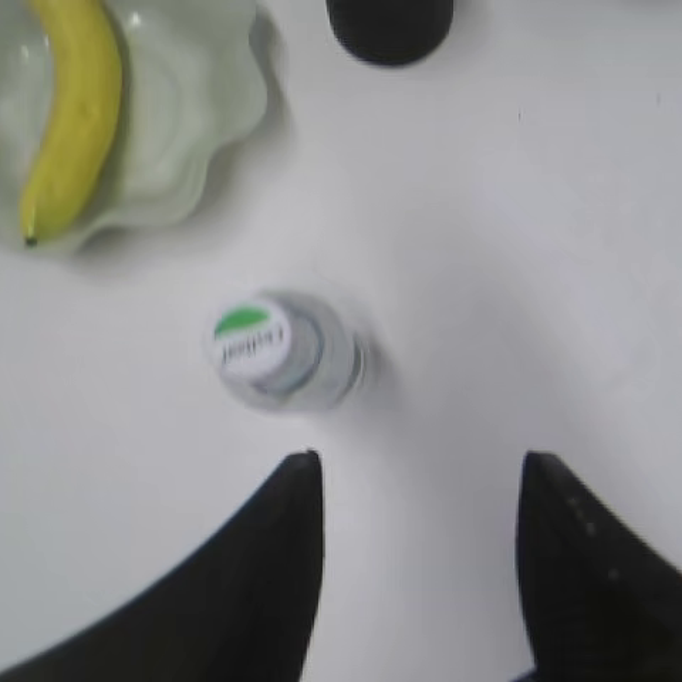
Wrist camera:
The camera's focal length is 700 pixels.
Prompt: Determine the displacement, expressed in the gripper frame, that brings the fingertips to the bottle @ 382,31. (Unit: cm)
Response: Left 1.7 cm, up 7.9 cm and forward 33.3 cm.

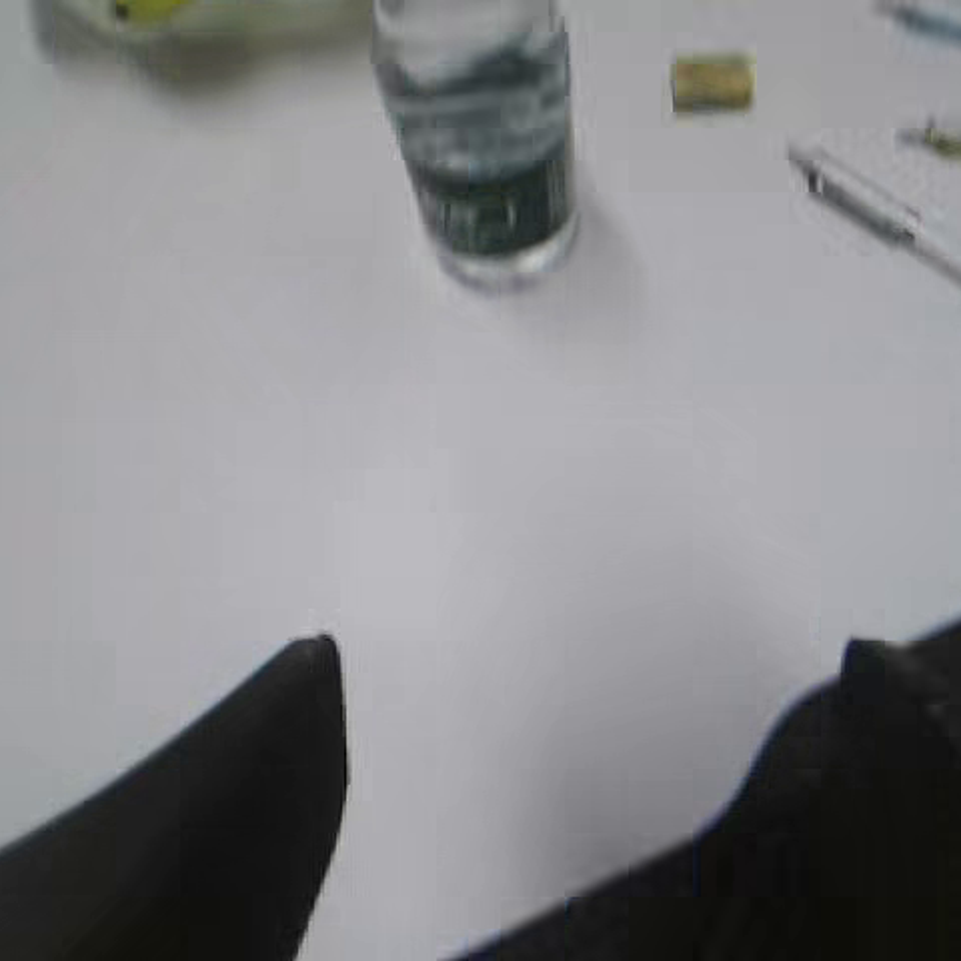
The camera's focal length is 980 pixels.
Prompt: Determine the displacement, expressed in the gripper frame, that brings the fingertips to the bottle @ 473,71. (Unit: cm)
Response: Left 2.8 cm, up 7.0 cm and forward 18.3 cm.

